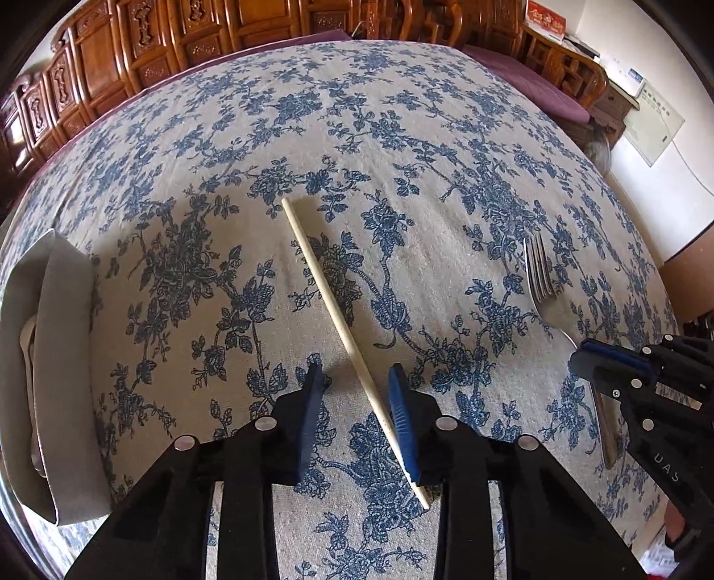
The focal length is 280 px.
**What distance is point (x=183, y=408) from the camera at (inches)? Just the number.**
4.7

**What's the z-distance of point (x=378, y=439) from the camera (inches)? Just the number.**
4.7

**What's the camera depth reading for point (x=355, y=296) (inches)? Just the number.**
5.7

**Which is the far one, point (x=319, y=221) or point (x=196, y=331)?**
point (x=319, y=221)

